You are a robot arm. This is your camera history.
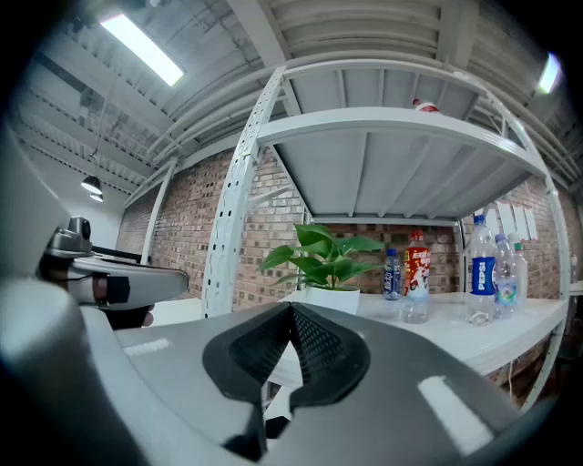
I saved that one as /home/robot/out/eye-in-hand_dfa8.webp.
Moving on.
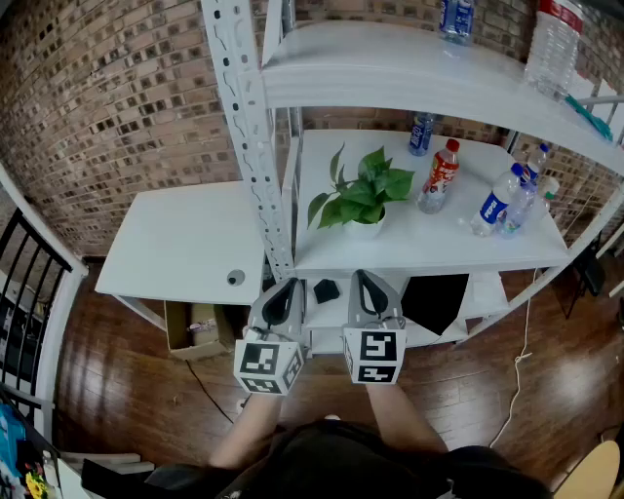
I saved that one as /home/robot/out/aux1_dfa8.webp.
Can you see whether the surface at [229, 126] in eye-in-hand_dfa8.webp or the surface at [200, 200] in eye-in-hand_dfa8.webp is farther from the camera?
surface at [229, 126] in eye-in-hand_dfa8.webp
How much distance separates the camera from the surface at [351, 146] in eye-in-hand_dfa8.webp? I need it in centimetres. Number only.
29.1
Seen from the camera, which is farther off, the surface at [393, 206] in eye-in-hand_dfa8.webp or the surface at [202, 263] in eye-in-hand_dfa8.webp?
surface at [202, 263] in eye-in-hand_dfa8.webp
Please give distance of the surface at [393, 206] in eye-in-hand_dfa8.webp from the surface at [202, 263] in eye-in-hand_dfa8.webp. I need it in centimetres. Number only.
141.2
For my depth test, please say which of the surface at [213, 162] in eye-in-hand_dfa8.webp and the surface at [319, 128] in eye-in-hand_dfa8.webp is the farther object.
surface at [213, 162] in eye-in-hand_dfa8.webp
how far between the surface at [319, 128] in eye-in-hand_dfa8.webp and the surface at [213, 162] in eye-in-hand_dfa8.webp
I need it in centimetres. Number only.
168.5
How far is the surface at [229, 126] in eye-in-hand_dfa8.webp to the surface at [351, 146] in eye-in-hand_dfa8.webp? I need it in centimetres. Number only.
223.2
